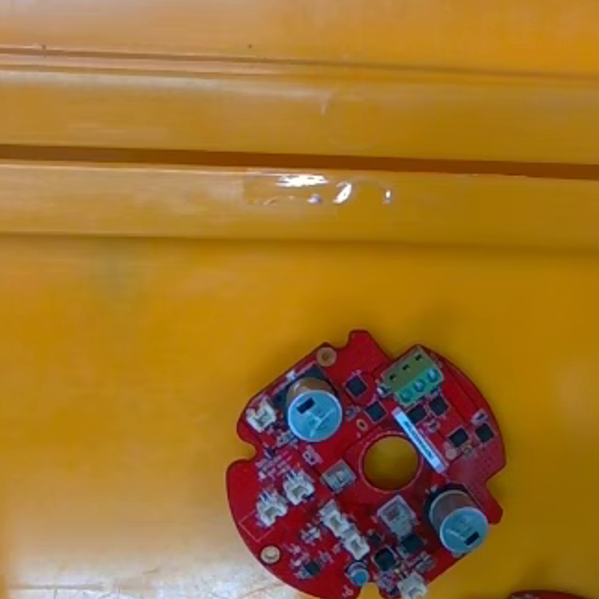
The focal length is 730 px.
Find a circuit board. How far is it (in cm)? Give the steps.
Position in the image: (309, 501)
Edge pixels: (263, 561), (468, 381)
Span in pixels = sqrt((468 - 263)**2 + (561 - 381)**2) = 273 px
Actual span ~ 9.0 cm
Depth = focal length * actual span / span in pixels = 730 * 9.0 / 273 = 24.1 cm
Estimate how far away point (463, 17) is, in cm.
20.0
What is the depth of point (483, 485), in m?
0.248
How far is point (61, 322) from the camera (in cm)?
22.4
